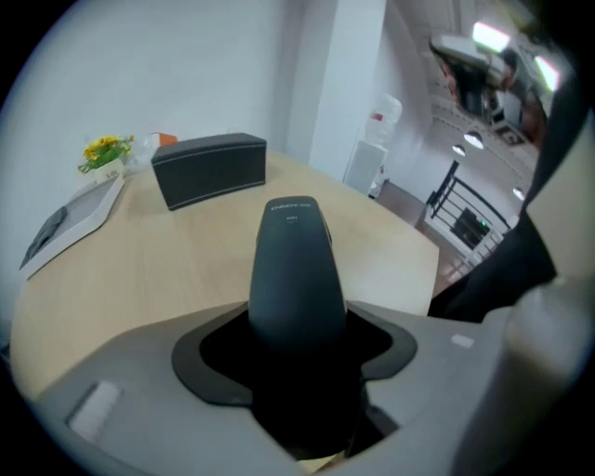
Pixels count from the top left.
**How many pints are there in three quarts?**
Six pints

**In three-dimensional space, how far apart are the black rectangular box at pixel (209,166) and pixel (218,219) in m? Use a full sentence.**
Between the black rectangular box at pixel (209,166) and pixel (218,219), the distance is 0.120 m.

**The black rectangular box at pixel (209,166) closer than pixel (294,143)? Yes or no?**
yes

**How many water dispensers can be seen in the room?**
Just one

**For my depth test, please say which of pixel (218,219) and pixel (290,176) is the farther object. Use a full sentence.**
Out of pixel (218,219) and pixel (290,176), the one further from the camera is pixel (290,176).

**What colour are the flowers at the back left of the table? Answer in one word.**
Yellow

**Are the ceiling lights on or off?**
They are on

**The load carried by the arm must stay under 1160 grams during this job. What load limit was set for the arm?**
The arm's load must stay under 1160 grams.

